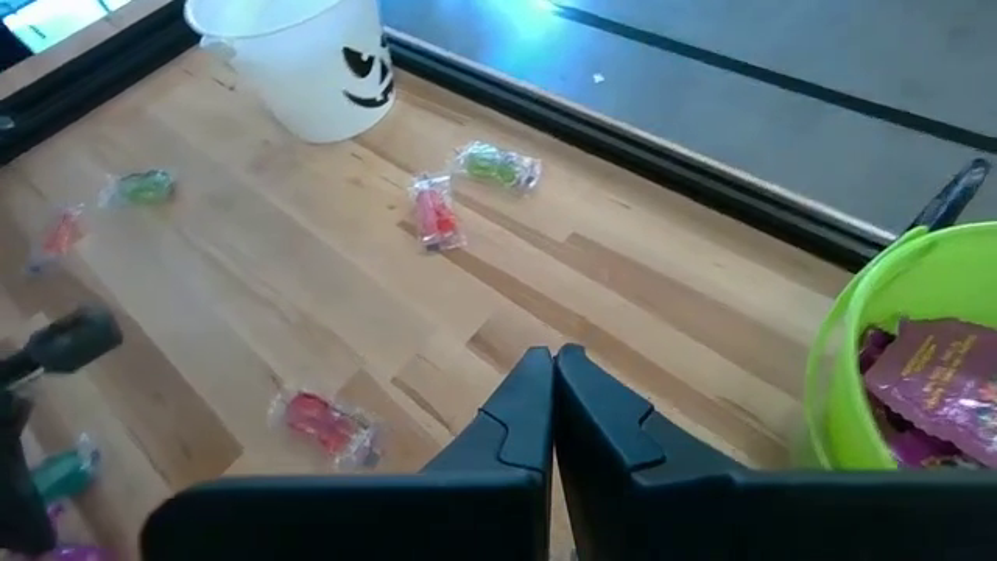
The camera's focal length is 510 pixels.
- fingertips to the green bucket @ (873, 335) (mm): 198
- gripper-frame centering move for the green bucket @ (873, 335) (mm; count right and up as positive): 157, -49
